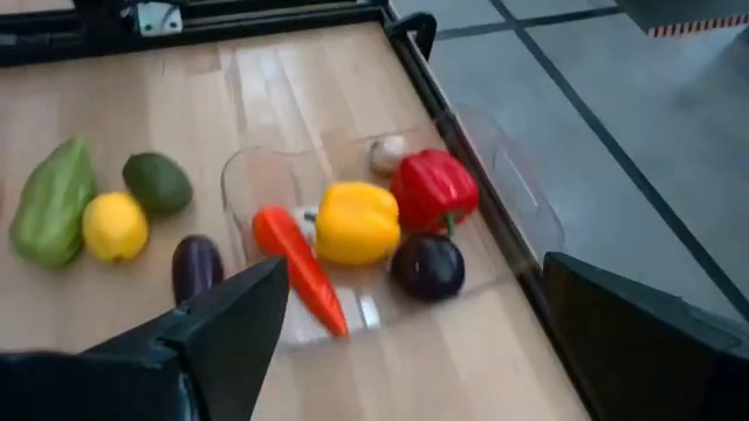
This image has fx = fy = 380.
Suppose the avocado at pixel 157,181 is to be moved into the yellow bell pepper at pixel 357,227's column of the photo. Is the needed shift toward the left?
no

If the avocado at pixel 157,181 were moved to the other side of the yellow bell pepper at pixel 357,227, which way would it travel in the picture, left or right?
right

